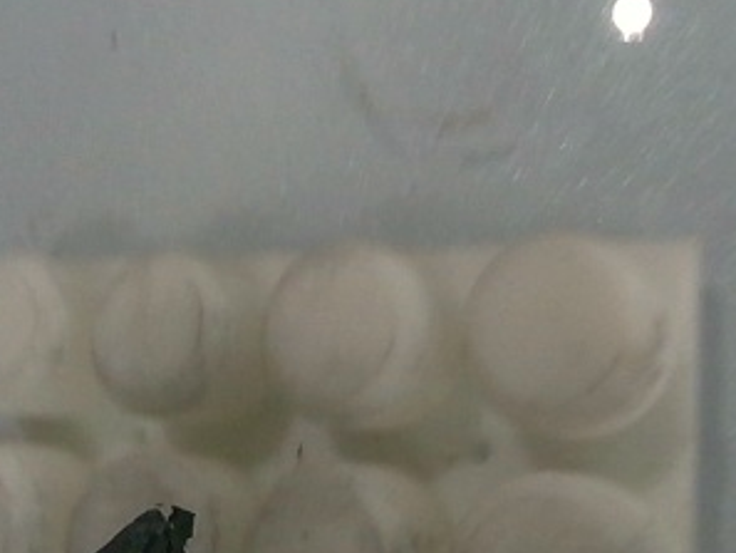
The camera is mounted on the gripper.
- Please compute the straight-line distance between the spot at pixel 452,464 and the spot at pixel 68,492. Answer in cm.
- 6.2 cm
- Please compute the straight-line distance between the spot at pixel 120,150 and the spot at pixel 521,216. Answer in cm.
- 8.5 cm
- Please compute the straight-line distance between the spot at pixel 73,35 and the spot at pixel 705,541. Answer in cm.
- 16.0 cm
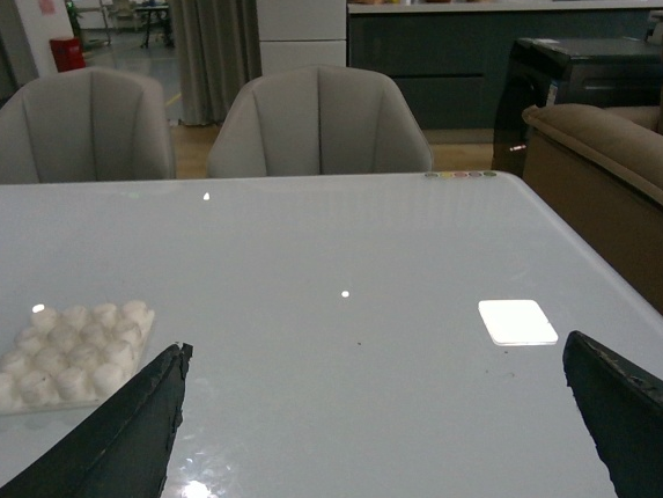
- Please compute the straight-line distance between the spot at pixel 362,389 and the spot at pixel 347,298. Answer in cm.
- 14.6 cm
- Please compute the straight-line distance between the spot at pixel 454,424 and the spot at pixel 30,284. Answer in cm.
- 53.8 cm
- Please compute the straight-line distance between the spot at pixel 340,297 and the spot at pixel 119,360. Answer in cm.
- 25.3 cm
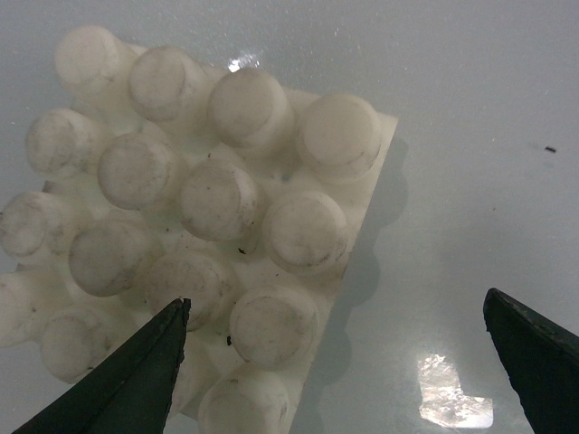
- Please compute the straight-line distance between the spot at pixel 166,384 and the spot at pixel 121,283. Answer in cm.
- 4.8 cm
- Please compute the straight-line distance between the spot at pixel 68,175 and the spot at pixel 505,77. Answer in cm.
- 16.3 cm
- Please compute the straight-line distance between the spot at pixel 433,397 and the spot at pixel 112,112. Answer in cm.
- 15.8 cm
